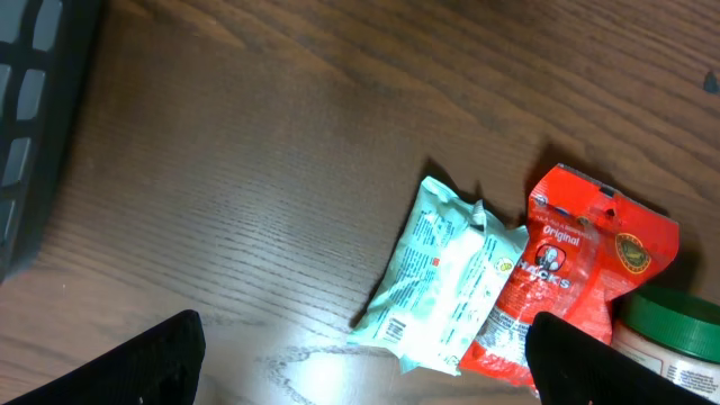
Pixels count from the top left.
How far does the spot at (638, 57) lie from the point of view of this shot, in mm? 246 millimeters.
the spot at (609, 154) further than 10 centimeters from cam Yep.
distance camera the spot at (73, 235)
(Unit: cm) 25 centimeters.
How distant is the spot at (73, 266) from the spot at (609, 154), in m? 0.39 meters.
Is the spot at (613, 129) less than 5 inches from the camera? Nope.
